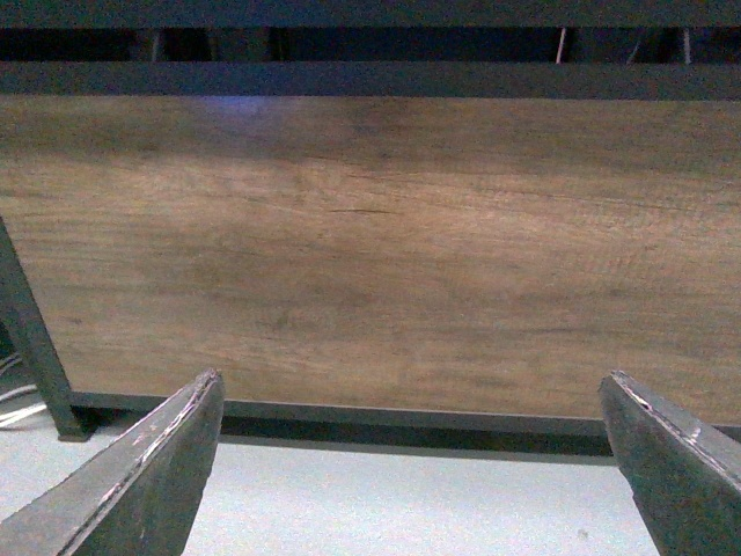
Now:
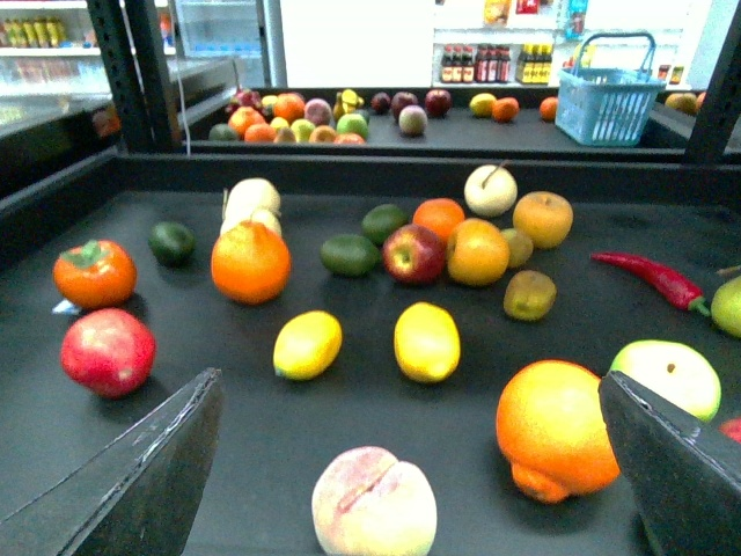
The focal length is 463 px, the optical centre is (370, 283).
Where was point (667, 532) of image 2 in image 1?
on the gripper
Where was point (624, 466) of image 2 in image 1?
on the gripper
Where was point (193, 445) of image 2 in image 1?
on the gripper
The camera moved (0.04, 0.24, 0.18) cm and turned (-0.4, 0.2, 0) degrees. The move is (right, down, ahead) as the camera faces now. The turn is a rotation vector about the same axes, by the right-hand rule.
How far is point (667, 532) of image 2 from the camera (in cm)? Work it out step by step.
Same point in image 1: it moves with the camera, so can't triangulate
Estimated depth ≈ 8.1 cm
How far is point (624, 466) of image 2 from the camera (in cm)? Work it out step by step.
Same point in image 1: it moves with the camera, so can't triangulate
Estimated depth ≈ 9.1 cm
